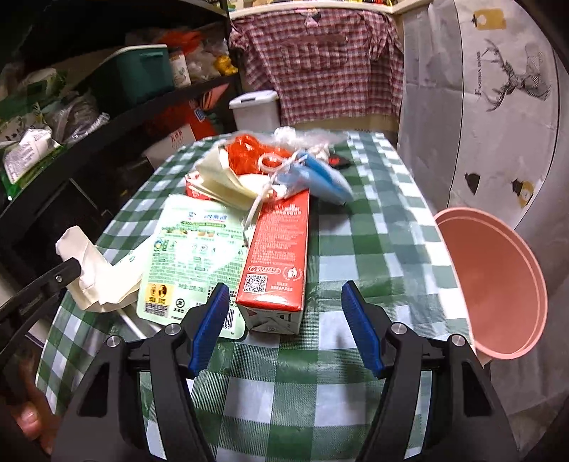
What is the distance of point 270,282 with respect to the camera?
126 millimetres

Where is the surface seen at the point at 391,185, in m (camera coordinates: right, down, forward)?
(0.147, -0.065, 0.268)

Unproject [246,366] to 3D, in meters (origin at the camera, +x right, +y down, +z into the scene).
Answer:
(-0.027, 0.095, 0.133)

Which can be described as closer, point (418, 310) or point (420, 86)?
point (418, 310)

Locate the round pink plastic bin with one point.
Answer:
(498, 281)

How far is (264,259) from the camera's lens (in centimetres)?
13.9

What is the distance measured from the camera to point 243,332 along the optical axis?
0.484ft

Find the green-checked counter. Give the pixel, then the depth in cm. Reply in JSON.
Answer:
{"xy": [359, 245], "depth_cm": 20.2}

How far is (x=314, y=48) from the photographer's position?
2.457 ft

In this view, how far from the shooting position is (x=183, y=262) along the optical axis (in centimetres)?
16.4

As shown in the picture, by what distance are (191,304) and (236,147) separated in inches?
6.28

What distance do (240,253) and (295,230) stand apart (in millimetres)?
47

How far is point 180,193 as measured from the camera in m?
0.316

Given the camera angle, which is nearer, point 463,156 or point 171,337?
point 171,337

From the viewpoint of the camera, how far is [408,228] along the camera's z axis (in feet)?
0.680

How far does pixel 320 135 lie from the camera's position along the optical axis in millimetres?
316

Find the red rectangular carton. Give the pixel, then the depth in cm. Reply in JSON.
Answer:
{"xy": [281, 255], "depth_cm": 14.1}

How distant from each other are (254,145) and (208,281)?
149mm

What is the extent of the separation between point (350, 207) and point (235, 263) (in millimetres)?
149
